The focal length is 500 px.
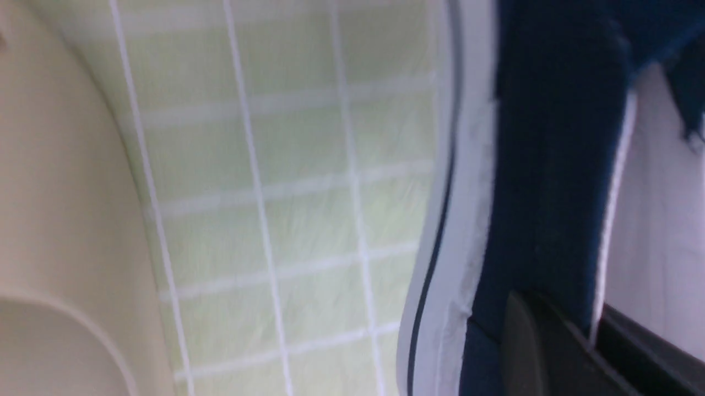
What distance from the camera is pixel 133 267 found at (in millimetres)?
226

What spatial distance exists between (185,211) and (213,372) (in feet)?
0.272

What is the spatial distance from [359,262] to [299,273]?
0.031 metres

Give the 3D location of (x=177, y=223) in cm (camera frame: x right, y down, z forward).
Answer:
(-8.5, 0.9, 23.9)

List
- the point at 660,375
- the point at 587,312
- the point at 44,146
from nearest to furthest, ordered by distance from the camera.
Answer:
the point at 660,375 → the point at 587,312 → the point at 44,146

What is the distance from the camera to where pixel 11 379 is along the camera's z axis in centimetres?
21.9

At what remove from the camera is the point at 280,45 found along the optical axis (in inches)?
9.22

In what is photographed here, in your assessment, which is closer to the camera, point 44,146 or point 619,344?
point 619,344

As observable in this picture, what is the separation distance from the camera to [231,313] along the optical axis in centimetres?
24.9

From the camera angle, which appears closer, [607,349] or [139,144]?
[607,349]

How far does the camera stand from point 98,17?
8.61 inches

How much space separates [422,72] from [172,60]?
0.389ft

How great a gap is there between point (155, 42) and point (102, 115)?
0.132ft

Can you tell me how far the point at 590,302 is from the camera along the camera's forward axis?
99mm

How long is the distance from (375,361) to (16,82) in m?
0.208

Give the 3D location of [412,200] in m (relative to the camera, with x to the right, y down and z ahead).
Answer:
(0.030, -0.002, 0.258)

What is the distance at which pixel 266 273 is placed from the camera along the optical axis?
250 mm

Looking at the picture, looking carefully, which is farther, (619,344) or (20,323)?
(20,323)

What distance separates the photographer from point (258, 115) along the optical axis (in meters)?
0.238

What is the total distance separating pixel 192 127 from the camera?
23.4 centimetres

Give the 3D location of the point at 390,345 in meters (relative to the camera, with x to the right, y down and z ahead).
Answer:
(0.019, 0.075, 0.266)

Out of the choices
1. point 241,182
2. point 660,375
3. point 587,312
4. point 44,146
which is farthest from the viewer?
point 241,182

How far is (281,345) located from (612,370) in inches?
7.69
